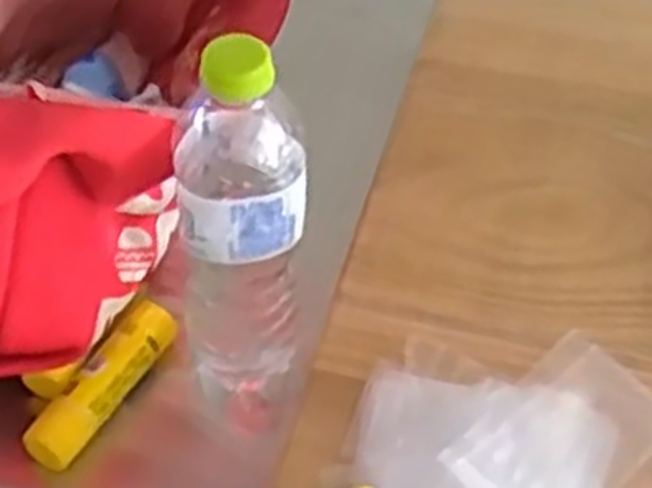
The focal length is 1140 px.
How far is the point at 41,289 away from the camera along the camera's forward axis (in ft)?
1.943

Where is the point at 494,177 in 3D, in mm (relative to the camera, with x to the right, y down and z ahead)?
(99, -39, 710)

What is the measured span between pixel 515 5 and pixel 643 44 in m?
0.091

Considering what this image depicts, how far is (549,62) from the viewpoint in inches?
31.70

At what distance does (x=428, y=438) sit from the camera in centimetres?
56.2

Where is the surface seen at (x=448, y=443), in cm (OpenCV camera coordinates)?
(5.9, 9.8, 55.9)

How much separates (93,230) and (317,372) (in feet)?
0.463

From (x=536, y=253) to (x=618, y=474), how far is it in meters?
0.162

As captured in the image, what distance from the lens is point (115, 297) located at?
2.033ft

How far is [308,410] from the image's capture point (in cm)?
59.2

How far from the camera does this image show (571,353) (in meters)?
0.573

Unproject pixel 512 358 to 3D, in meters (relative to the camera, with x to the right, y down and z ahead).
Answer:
(0.098, 0.062, 0.621)

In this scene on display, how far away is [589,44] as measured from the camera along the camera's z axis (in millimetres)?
831

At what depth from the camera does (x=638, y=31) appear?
848 millimetres

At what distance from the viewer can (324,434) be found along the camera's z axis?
1.918 ft
